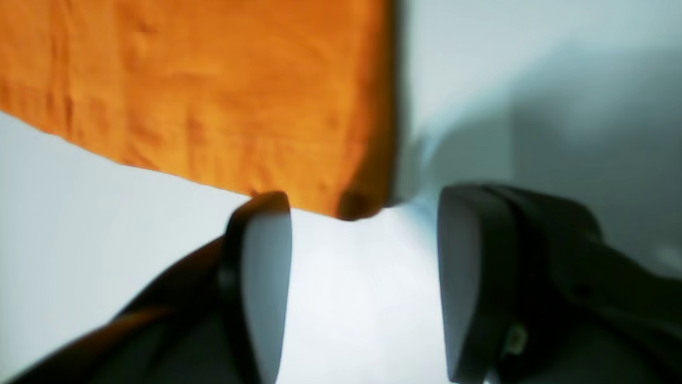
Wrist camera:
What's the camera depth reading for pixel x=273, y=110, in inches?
6.1 in.
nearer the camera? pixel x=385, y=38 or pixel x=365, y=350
Pixel x=385, y=38.
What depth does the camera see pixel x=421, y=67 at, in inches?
4.8 in.
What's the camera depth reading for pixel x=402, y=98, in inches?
5.0 in.
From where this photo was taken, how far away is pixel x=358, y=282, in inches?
5.9 in.
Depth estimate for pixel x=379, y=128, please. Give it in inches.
5.2 in.
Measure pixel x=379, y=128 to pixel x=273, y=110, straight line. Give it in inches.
1.6 in.
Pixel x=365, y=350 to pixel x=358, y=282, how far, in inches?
1.0 in.
